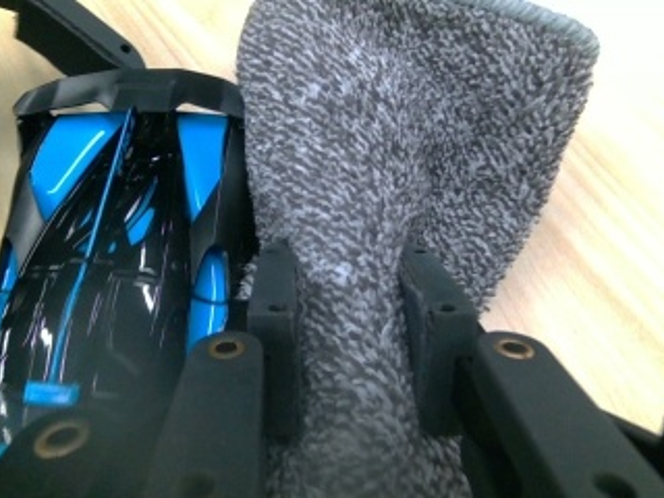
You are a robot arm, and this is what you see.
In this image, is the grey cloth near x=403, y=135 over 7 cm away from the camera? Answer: Yep.
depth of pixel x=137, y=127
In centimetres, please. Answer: 11.9 cm.
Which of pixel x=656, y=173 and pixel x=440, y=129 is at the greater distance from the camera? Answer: Pixel x=656, y=173.
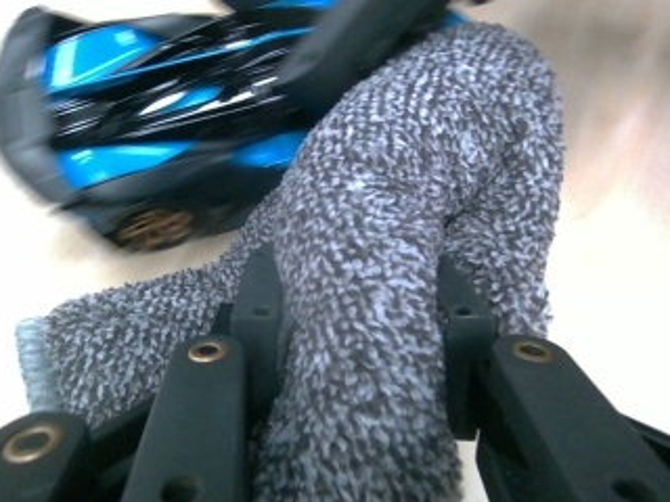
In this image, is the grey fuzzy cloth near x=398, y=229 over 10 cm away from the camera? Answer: Nope.
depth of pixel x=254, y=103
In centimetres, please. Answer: 11.4 cm.
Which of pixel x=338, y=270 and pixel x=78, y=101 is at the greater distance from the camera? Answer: Pixel x=78, y=101.
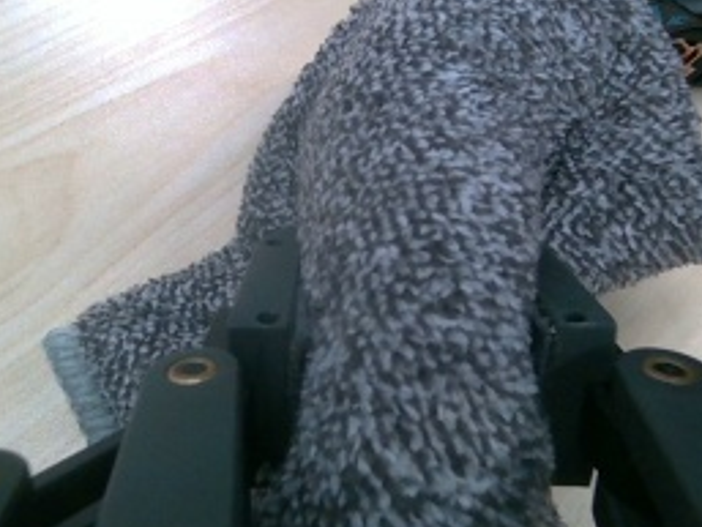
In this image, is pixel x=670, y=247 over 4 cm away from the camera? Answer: Yep.
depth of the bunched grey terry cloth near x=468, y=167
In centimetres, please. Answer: 7.3 cm.
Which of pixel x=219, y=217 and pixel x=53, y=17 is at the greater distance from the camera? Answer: Pixel x=53, y=17.
